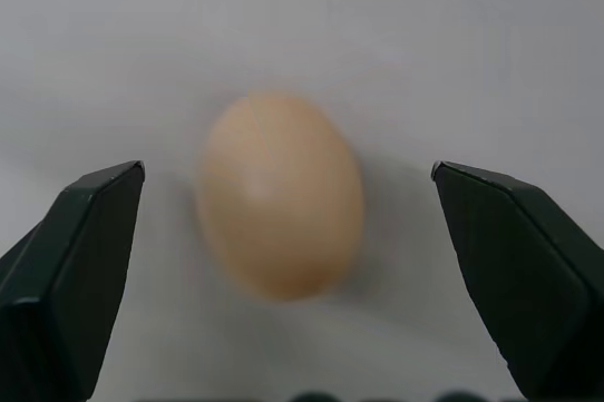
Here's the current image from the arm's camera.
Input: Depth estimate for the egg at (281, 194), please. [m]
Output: 0.091 m
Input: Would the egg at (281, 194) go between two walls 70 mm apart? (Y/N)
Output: Y
